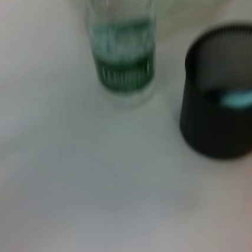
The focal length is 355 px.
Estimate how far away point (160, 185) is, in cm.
32.8
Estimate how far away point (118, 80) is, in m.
0.33
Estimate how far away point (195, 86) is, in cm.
26.2
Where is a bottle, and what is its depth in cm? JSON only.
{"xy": [122, 49], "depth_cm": 29.8}
